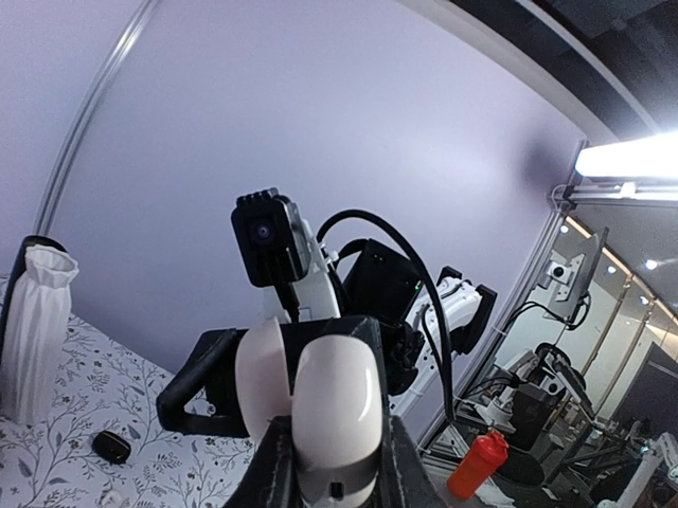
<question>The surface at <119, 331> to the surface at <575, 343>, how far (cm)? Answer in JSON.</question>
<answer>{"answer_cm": 439.2}</answer>
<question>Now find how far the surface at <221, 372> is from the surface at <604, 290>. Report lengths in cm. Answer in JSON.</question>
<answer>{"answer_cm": 461.1}</answer>
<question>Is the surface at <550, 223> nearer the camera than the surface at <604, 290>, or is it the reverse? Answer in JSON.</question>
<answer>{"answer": "surface at <550, 223>"}</answer>
